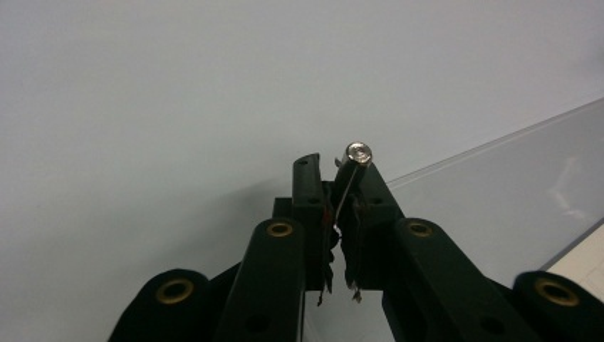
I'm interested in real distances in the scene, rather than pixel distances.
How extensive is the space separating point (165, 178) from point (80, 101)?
0.06 meters

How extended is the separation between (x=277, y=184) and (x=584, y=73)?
0.794 ft

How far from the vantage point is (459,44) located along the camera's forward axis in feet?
0.72

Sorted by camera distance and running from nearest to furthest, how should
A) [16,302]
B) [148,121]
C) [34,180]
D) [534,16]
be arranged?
[16,302] < [34,180] < [148,121] < [534,16]

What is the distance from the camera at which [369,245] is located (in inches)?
3.00

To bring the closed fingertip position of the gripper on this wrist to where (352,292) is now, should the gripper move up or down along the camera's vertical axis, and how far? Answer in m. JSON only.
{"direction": "down", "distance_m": 0.040}

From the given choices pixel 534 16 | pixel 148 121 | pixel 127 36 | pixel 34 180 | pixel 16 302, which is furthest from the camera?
pixel 534 16

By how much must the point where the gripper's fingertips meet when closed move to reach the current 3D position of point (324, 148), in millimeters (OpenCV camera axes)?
(1, -13, 43)

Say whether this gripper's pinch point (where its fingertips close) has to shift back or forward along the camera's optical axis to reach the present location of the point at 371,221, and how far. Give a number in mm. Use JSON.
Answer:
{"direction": "back", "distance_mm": 36}

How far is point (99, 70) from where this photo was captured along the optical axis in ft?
0.53

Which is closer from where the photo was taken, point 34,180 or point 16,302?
point 16,302

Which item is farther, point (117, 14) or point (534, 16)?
point (534, 16)

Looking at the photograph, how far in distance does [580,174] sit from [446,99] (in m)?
0.08

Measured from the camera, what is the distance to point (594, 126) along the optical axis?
7.54 inches

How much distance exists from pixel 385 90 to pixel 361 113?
2.6 cm

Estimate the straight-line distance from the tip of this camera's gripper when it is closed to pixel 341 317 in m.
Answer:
0.05

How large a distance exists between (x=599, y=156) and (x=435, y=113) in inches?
3.86

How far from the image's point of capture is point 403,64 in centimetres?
19.9

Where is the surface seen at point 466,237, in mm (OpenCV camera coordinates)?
(74, 30, 139)

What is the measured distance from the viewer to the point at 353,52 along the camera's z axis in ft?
0.65

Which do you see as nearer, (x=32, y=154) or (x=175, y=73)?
(x=32, y=154)

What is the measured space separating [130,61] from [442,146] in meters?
0.18

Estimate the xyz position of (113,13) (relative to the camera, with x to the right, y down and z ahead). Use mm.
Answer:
(-115, -96, 187)

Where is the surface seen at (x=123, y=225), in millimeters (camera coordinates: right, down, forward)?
(-71, 22, 122)

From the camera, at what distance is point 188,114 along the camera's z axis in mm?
155

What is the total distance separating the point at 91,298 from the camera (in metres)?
0.11

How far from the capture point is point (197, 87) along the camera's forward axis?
165 millimetres
